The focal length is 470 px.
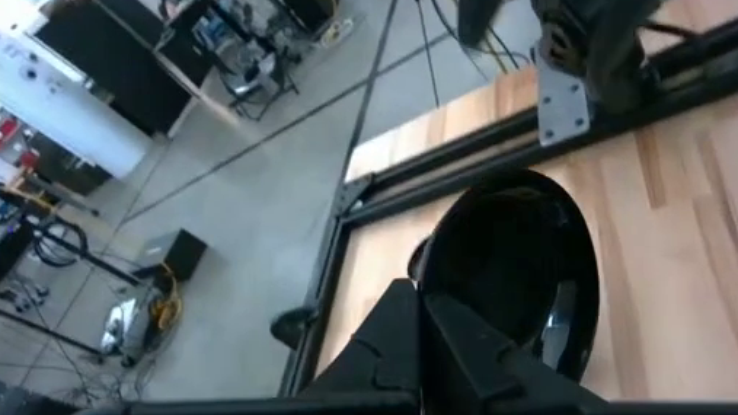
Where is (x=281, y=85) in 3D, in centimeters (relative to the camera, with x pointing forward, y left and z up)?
(435.4, 79.4, 111.4)

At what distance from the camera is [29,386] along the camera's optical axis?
3056mm

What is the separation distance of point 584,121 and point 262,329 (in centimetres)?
210.4

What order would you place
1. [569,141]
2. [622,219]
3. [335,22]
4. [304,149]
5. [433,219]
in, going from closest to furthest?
[622,219], [569,141], [433,219], [304,149], [335,22]

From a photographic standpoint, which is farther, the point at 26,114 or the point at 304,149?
the point at 26,114

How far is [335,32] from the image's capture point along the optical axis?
14.235ft

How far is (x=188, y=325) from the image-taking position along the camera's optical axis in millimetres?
2853

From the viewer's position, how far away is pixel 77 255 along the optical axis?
3.02m

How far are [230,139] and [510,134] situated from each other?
13.795 feet

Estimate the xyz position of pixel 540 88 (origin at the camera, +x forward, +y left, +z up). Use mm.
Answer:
(518, -190, 132)

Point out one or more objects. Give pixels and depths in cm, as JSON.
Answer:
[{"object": "teardrop plate", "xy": [516, 278], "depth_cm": 12.7}]

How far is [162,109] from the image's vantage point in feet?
16.85

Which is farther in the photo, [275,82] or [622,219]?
[275,82]

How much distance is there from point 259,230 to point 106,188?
3.27m

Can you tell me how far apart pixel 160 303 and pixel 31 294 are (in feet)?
4.69

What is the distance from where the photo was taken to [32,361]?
3.25 metres

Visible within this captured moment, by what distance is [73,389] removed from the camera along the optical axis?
2.84 meters

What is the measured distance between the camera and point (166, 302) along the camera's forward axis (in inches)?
123.31
